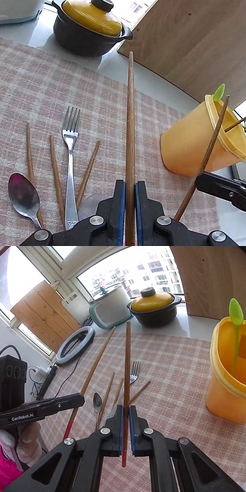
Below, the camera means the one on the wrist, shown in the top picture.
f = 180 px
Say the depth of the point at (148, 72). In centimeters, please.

50.9 centimeters.

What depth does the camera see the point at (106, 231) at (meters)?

0.072 meters.

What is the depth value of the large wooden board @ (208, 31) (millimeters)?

416 millimeters.

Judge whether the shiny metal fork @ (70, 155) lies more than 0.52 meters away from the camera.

No.

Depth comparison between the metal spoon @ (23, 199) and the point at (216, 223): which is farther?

The point at (216, 223).

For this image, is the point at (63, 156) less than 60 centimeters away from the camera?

Yes.

